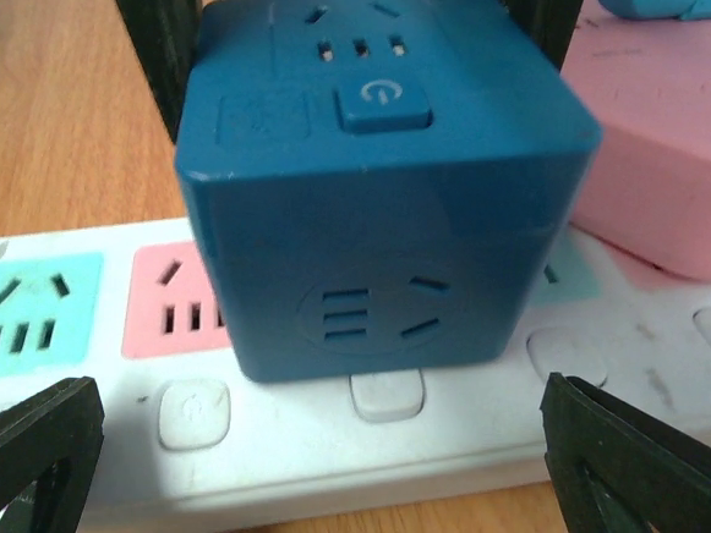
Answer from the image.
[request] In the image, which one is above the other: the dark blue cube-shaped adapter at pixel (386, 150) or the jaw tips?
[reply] The dark blue cube-shaped adapter at pixel (386, 150) appears above the jaw tips in the image.
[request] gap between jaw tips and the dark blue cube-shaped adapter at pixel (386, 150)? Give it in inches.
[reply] Around 2.2 in, I'd say.
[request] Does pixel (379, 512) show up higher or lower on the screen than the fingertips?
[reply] Pixel (379, 512) is lower in the image.
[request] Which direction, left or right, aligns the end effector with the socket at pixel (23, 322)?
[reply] Pretty sure it's left.
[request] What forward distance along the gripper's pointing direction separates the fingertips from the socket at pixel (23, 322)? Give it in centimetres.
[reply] About 2.3 cm along the axis.
